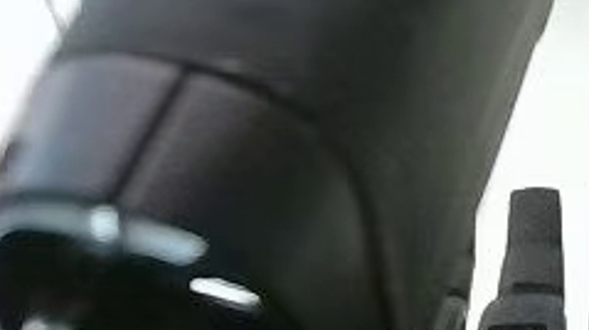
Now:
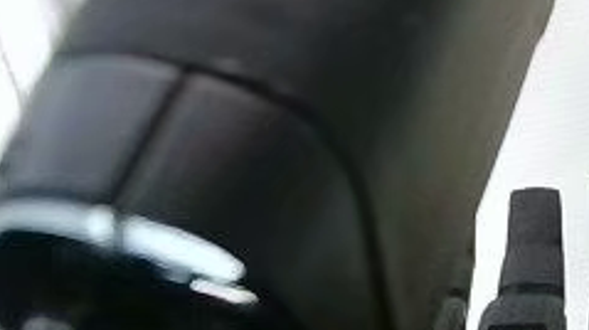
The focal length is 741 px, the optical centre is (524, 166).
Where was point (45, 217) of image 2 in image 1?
on the gripper
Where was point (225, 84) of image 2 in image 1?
on the gripper
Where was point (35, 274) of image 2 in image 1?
on the gripper
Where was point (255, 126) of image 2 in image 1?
on the gripper
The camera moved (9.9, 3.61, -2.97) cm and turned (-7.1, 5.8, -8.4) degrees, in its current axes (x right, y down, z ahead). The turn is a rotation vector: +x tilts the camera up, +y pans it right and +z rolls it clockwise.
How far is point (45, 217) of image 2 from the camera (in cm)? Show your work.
Match in image 1: it moves with the camera, so can't triangulate
Estimated depth ≈ 5.0 cm
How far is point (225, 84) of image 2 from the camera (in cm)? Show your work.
Match in image 1: it moves with the camera, so can't triangulate
Estimated depth ≈ 5.2 cm
